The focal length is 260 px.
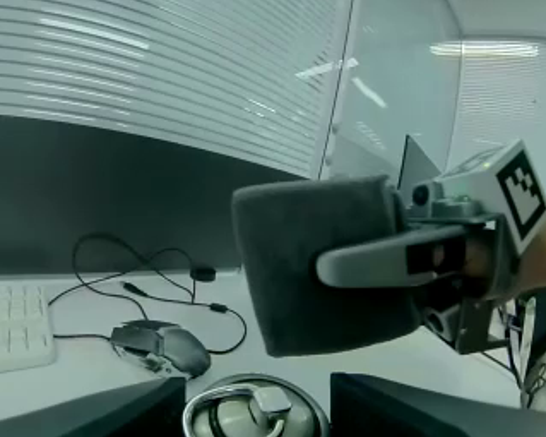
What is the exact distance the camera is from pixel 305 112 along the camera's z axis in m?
0.69

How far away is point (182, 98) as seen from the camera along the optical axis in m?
0.47

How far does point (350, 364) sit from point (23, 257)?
0.53 metres

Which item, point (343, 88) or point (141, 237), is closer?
point (141, 237)

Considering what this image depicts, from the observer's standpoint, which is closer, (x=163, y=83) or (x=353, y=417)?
(x=353, y=417)

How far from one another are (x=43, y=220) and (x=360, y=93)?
0.91 meters

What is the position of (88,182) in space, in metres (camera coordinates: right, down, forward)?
(-0.286, -0.064, 0.351)

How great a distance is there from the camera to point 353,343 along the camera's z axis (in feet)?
0.54

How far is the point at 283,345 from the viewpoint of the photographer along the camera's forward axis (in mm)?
169

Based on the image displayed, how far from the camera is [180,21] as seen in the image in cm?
43.2

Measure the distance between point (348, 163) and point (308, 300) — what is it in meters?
0.75

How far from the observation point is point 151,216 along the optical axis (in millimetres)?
434

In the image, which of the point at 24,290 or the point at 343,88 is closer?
the point at 24,290

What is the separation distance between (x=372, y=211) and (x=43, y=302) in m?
0.38

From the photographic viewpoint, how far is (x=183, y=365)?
231 mm

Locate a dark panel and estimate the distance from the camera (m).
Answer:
(57, 189), 0.321 m

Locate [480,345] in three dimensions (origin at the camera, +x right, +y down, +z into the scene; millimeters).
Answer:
(173, 98, 165)

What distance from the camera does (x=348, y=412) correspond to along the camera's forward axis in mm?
71
